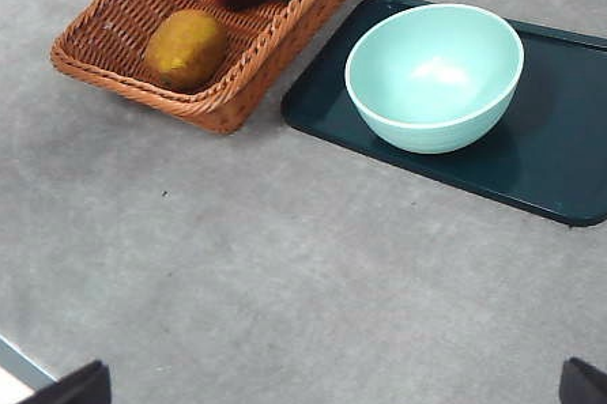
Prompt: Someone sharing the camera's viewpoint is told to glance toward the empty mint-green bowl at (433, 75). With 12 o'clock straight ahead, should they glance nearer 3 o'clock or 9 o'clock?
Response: 3 o'clock

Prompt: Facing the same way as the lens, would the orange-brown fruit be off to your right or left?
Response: left

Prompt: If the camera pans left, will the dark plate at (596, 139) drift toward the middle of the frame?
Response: no

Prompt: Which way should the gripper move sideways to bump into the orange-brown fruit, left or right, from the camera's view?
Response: left

